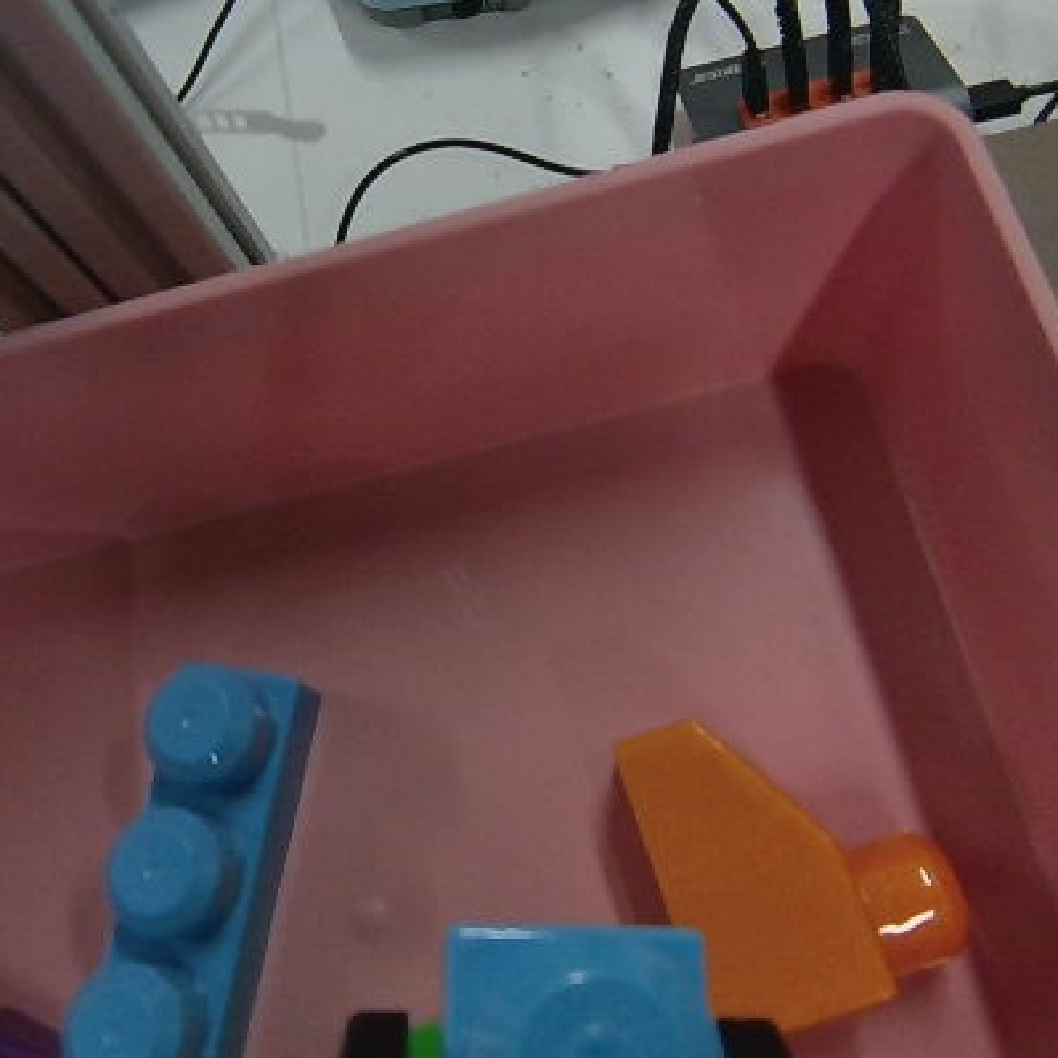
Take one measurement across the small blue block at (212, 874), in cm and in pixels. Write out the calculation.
Actual size ≈ 3.9 cm
Edges: (113, 852), (276, 889)
Size in the image = √((276 − 113)² + (889 − 852)²) = 167 px
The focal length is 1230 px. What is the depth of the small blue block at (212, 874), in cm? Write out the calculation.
Depth = focal length × actual size ÷ size in the image = 1230 × 3.9 ÷ 167 = 28.7 cm
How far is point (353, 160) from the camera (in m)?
0.509
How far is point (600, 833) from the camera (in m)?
0.289
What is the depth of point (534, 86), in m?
0.505
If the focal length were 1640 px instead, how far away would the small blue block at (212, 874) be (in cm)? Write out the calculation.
Depth = focal length × actual size ÷ size in the image = 1640 × 3.9 ÷ 167 = 38.3 cm
